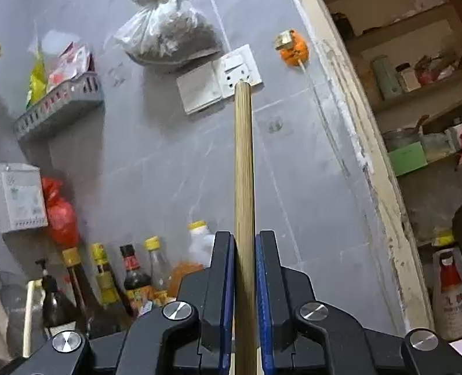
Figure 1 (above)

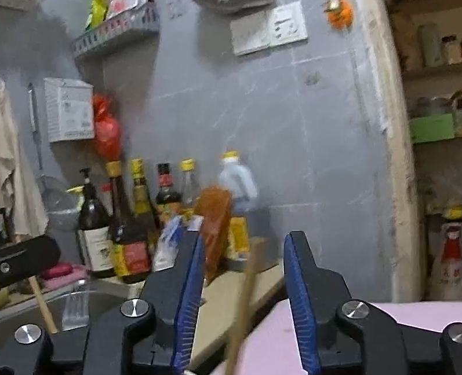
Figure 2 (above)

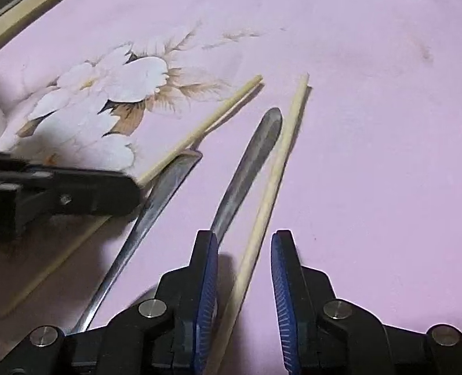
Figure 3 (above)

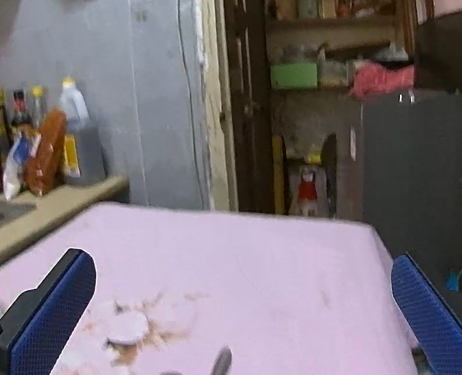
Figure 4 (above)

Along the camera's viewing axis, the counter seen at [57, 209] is 26 inches out.
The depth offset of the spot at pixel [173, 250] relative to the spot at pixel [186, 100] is -12 inches.
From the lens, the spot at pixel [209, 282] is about 15 inches away.
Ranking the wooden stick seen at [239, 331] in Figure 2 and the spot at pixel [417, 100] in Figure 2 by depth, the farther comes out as the spot at pixel [417, 100] in Figure 2.
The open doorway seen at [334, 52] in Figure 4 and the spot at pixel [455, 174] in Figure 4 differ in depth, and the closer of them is the spot at pixel [455, 174] in Figure 4.
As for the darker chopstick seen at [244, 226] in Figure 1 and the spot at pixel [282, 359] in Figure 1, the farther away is the darker chopstick seen at [244, 226] in Figure 1.
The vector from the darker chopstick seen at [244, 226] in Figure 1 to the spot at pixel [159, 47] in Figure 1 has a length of 24 inches.
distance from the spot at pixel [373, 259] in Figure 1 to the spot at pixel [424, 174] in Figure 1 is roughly 52 inches
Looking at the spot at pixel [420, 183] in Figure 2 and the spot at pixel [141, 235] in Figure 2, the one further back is the spot at pixel [420, 183] in Figure 2.
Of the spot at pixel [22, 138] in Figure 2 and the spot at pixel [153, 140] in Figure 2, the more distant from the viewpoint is the spot at pixel [153, 140] in Figure 2.
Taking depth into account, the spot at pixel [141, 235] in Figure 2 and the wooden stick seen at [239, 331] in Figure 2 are 25 inches apart.
